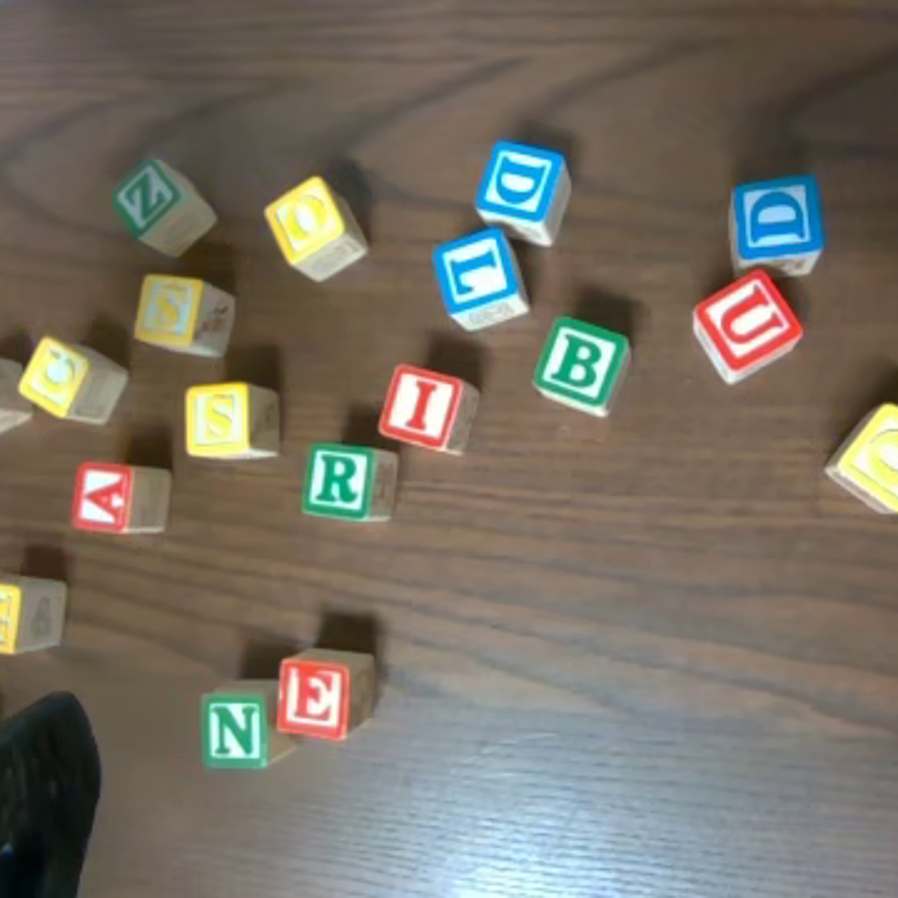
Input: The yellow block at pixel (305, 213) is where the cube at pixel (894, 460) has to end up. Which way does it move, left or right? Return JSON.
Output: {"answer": "left"}
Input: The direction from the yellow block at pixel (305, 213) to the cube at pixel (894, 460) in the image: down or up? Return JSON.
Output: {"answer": "down"}
